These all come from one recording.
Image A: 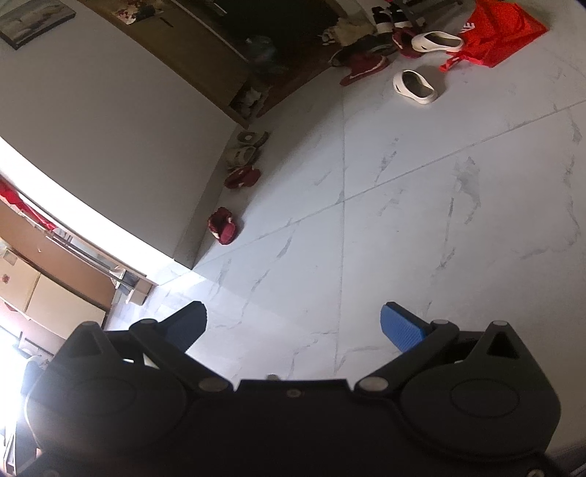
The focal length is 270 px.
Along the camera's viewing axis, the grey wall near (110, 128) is 39.4 in out.
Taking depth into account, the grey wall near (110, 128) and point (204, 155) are 22.3 in apart.
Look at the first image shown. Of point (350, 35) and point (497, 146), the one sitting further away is point (350, 35).
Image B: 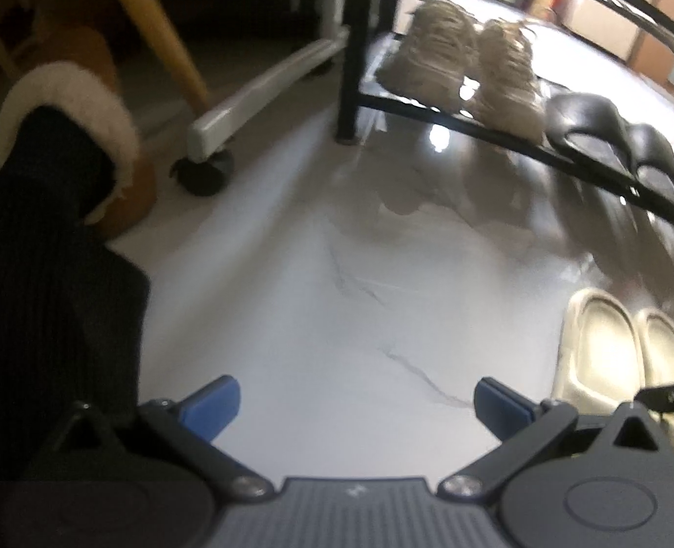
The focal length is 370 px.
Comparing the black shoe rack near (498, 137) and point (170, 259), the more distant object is the black shoe rack near (498, 137).
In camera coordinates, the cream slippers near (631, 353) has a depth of 10.0 in.
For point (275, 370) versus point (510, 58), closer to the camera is point (275, 370).
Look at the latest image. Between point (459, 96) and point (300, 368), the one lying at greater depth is point (459, 96).
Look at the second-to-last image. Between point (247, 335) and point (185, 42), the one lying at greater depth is point (185, 42).
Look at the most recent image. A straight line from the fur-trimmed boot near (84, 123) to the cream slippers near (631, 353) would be 19.7 in long.
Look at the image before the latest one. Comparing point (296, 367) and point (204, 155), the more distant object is point (204, 155).
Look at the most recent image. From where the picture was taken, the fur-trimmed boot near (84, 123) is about 8.8 in away.
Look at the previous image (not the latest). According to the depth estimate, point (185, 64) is 59.1 in from the camera.
